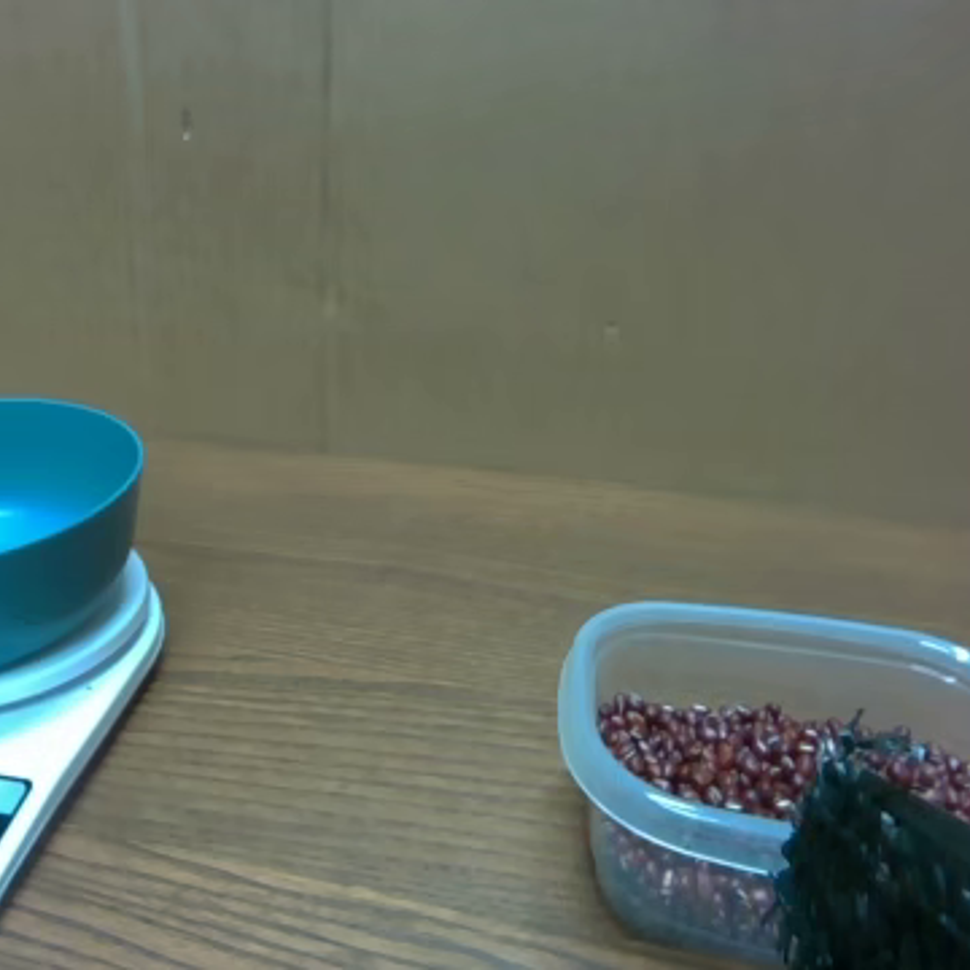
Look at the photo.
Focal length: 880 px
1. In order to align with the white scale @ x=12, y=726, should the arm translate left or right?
left
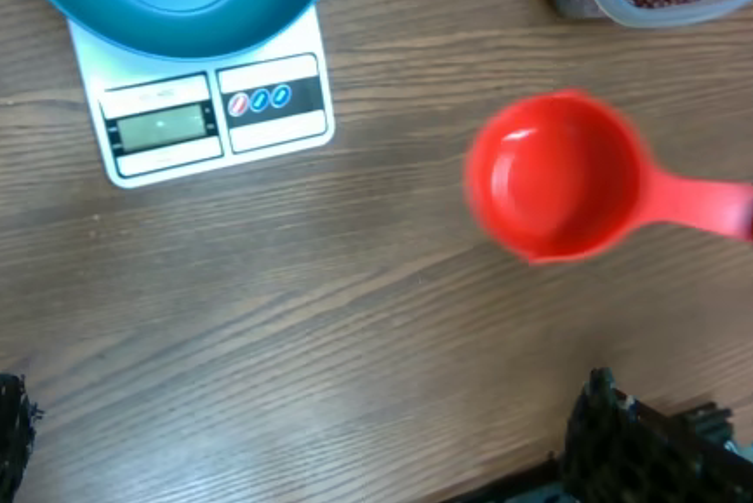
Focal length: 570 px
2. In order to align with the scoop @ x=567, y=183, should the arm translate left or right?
right
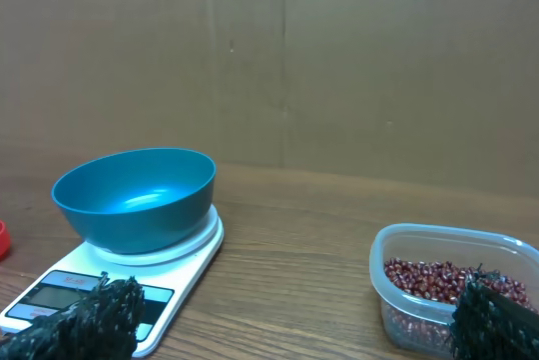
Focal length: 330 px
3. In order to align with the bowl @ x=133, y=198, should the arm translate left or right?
left
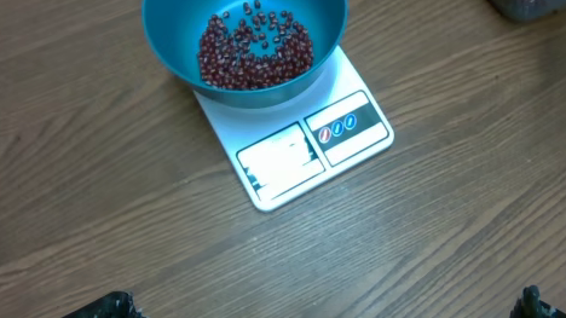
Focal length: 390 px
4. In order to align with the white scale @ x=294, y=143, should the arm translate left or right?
left
